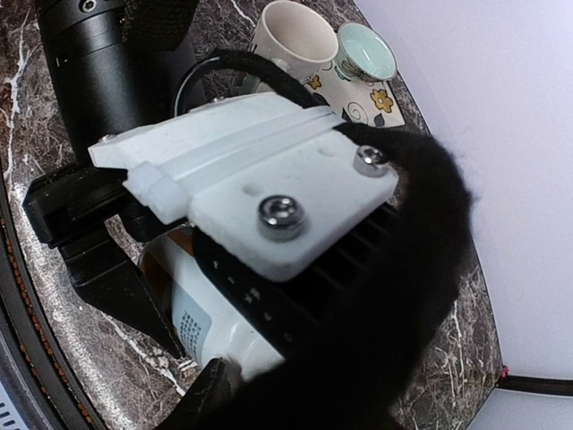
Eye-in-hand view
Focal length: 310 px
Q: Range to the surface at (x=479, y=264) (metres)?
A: roughly 0.595 m
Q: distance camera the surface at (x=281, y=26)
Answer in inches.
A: roughly 12.1 in
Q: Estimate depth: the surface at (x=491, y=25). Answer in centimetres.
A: roughly 39.3 cm
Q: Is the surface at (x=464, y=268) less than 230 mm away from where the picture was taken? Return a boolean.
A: false
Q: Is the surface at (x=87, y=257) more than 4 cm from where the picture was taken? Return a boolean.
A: true
